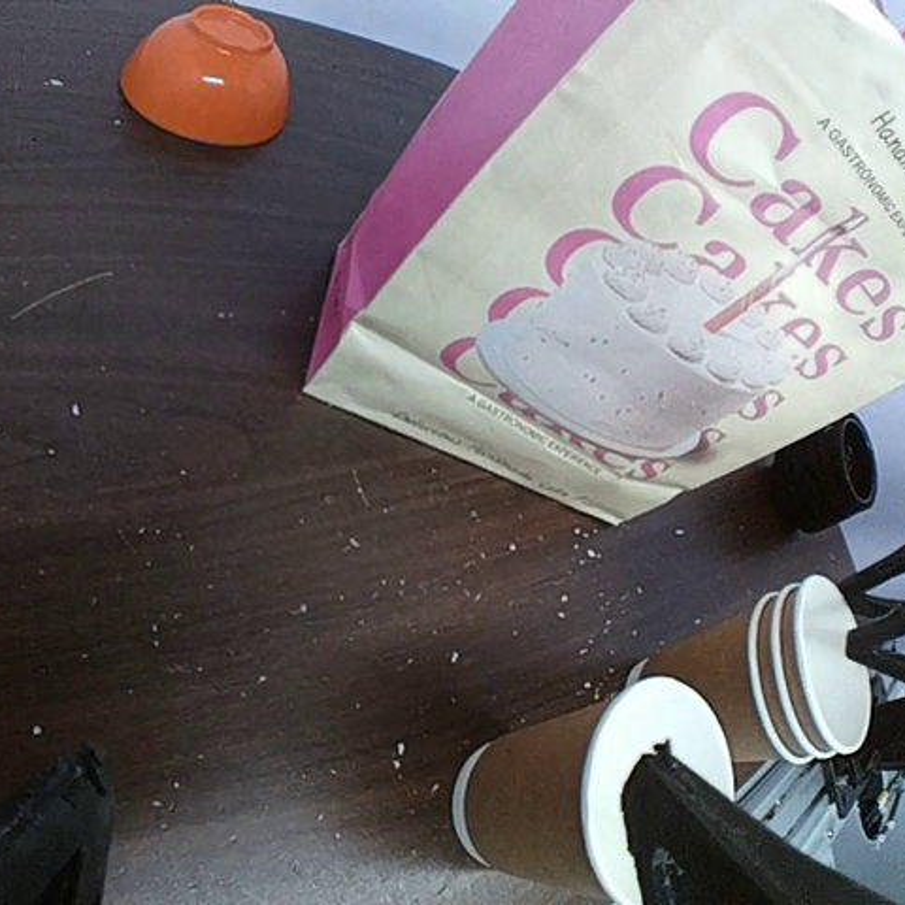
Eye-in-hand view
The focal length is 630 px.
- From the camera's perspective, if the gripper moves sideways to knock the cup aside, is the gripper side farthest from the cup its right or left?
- Left.
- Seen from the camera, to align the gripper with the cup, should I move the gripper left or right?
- Right.
